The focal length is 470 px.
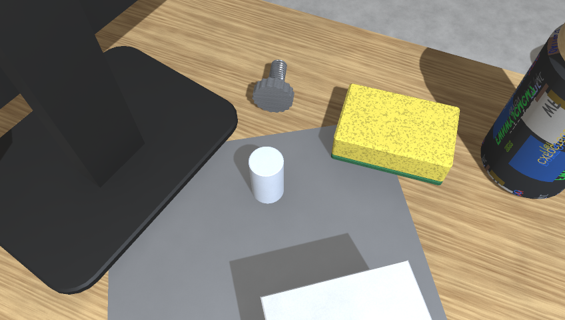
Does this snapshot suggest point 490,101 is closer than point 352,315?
No

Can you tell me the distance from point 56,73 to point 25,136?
0.524 feet

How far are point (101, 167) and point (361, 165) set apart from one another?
223mm

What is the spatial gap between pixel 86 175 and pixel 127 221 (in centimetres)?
5.6

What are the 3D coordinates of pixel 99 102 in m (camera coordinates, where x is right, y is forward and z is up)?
(-0.136, 0.349, 0.043)

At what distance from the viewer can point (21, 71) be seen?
28.0 cm

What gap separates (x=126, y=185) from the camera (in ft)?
1.319

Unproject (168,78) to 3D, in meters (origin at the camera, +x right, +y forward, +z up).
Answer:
(-0.112, 0.465, 0.081)

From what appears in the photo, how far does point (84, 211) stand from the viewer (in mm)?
390

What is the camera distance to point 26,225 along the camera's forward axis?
384 mm

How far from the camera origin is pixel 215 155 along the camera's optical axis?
0.429 m

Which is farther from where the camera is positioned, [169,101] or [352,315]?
[169,101]

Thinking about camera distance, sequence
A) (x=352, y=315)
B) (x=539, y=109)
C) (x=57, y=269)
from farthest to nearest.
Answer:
(x=57, y=269)
(x=539, y=109)
(x=352, y=315)

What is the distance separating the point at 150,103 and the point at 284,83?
0.428 feet

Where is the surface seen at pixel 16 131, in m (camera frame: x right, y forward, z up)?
(-0.245, 0.433, 0.027)

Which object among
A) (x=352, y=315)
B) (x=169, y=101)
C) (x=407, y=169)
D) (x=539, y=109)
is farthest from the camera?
(x=169, y=101)

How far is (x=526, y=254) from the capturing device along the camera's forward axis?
379 mm

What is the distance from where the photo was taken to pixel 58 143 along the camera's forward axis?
0.364m

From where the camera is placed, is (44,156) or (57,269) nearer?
(57,269)

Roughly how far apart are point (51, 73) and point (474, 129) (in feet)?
1.178

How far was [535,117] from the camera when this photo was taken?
0.336 metres

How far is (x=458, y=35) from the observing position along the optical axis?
1.785m
